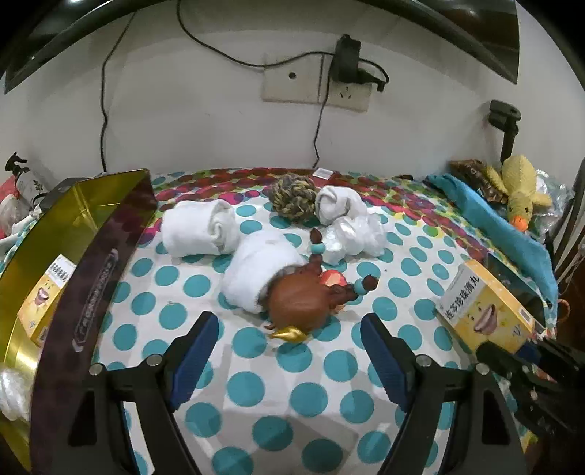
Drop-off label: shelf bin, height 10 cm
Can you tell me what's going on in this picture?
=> A dark gripper reaches over a table with a spotted cloth, where crumpled white items and a shiny brown object sit in the middle, with a box to the left and more clutter to the right.
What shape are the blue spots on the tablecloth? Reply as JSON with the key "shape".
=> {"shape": "round"}
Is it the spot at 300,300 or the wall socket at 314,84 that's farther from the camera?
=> The wall socket
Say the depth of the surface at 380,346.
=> 0.086 metres
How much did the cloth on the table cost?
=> Can't tell from a photo.
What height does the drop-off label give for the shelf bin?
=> The label gives a height of 10 cm.
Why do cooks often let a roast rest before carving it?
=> So it keeps its juices.
